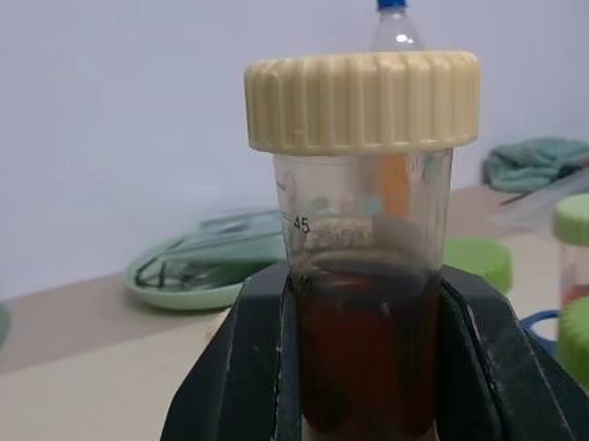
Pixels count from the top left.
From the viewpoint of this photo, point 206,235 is 524 millimetres away.
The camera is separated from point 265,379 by 63 millimetres.
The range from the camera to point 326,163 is 72 millimetres.
